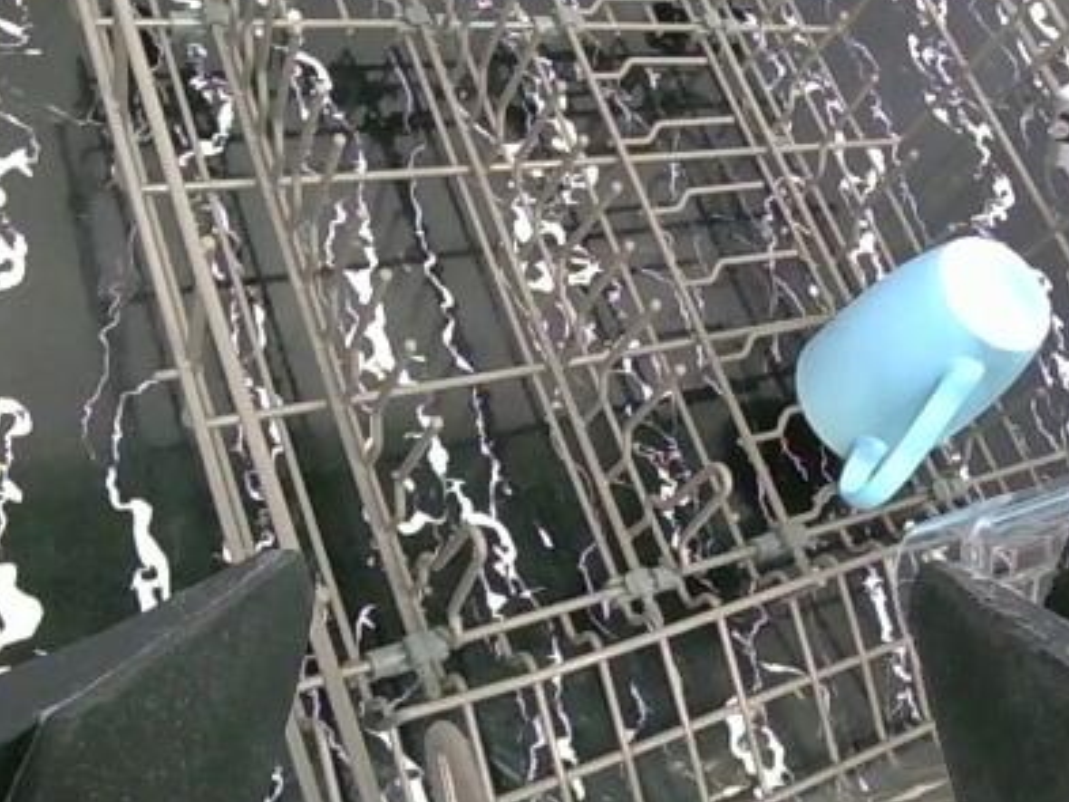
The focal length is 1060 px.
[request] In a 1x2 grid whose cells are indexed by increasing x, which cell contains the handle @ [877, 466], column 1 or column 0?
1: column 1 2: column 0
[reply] 1
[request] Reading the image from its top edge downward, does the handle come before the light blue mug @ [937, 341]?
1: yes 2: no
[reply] 2
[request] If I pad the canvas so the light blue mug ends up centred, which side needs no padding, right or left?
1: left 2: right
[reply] 1
